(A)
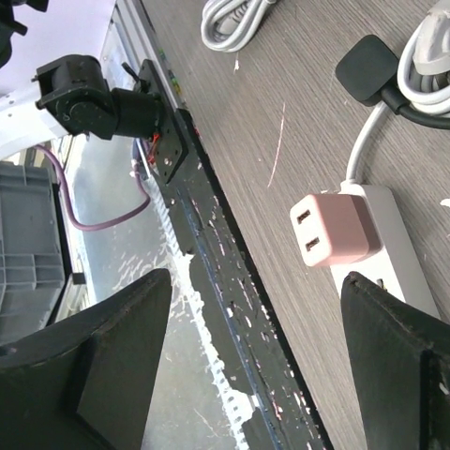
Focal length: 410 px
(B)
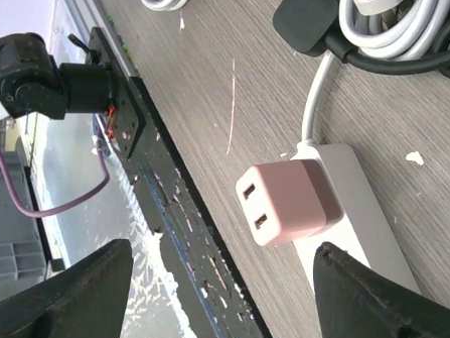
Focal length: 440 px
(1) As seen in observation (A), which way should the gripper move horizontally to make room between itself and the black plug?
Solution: left
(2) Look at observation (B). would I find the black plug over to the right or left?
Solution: right
